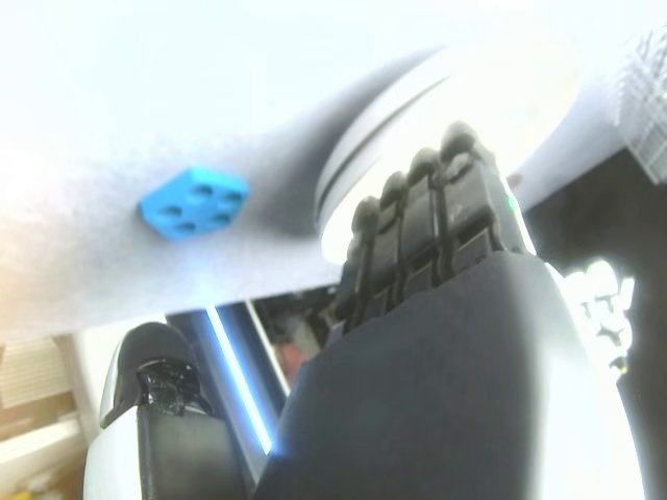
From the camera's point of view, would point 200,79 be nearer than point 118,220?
Yes

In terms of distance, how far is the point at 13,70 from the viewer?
88 mm

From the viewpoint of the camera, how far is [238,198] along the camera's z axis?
0.183 metres

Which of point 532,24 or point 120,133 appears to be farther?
point 532,24

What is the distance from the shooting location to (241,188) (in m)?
0.176

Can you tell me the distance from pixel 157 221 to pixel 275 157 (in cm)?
6.5

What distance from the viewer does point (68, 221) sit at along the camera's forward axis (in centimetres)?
14.7

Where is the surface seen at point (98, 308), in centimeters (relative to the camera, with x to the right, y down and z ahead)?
(-17.2, 2.8, 22.7)

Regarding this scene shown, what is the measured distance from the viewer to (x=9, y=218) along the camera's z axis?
0.425 feet

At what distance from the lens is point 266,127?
15.5 cm

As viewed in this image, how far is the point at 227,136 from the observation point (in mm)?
148

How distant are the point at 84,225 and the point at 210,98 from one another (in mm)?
85

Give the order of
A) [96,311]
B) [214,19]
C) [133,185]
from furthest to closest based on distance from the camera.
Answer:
[96,311]
[133,185]
[214,19]

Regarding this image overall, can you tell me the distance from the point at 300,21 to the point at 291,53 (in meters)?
0.012

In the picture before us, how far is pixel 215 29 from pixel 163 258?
0.486 ft

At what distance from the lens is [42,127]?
0.348 ft

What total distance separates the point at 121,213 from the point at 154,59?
81 millimetres

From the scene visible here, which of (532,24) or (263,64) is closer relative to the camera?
(263,64)

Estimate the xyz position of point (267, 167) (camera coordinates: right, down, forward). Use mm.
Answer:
(-47, -52, 180)

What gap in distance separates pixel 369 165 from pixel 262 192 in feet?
0.262

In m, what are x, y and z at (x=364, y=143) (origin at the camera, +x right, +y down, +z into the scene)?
(0.003, -0.053, 0.147)

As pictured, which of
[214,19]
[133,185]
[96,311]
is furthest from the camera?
[96,311]

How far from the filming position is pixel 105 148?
12.4 cm
